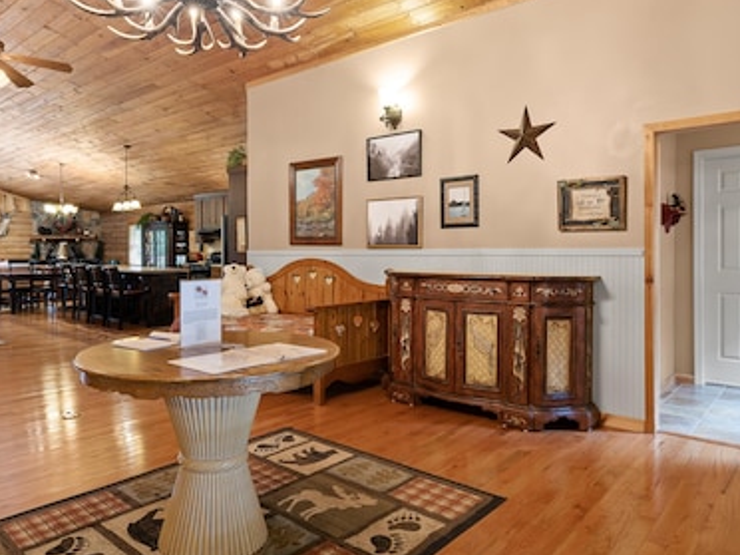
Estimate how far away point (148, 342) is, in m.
2.31
